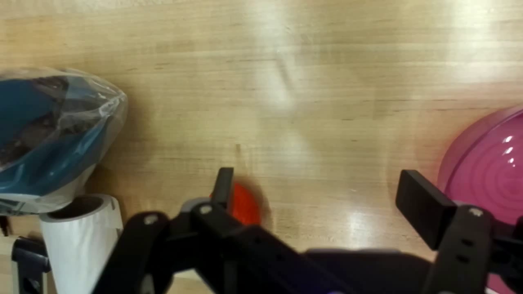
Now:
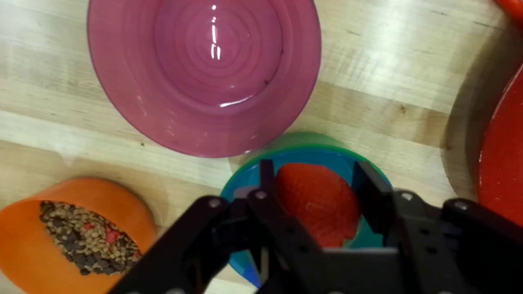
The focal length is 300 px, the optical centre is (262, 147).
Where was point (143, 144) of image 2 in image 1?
hidden
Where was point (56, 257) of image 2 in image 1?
out of view
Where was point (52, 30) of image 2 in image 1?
[344, 191]
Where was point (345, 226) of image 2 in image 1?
moved
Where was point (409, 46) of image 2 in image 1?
out of view
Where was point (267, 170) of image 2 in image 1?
on the gripper
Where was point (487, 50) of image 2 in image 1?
out of view
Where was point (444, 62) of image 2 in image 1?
out of view
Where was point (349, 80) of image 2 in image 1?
out of view
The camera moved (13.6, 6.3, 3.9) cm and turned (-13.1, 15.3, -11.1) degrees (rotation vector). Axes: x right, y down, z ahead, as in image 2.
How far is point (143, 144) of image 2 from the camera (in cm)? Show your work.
Same point in image 1: hidden, so can't triangulate
Depth by eye ≈ 23.3 cm
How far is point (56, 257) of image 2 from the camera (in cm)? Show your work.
Same point in image 1: out of view, so can't triangulate
Depth by eye ≈ 26.6 cm
